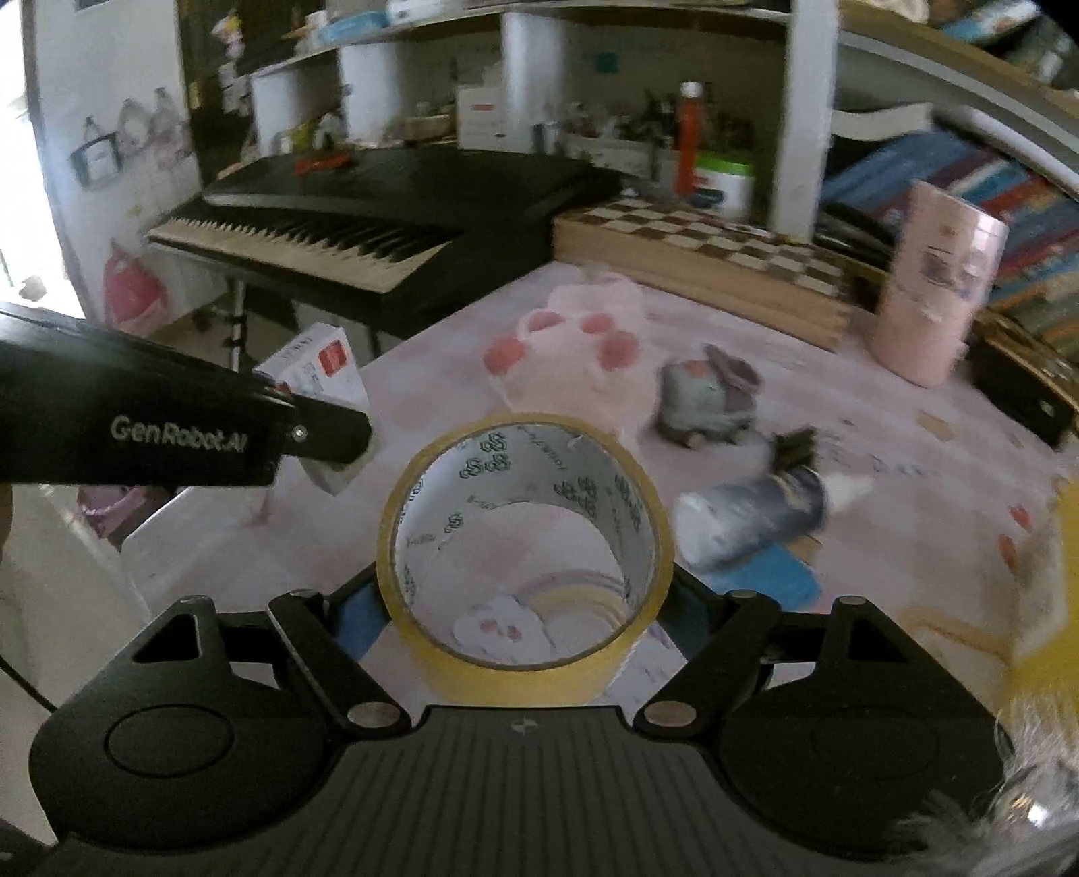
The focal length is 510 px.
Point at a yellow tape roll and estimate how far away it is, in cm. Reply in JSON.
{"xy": [511, 458], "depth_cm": 15.1}
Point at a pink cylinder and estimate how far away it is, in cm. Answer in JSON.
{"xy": [938, 309], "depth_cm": 28.2}
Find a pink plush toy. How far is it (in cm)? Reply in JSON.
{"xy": [582, 357], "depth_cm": 22.9}
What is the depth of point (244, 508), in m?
0.245
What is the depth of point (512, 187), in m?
0.526
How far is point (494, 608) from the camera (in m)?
0.203
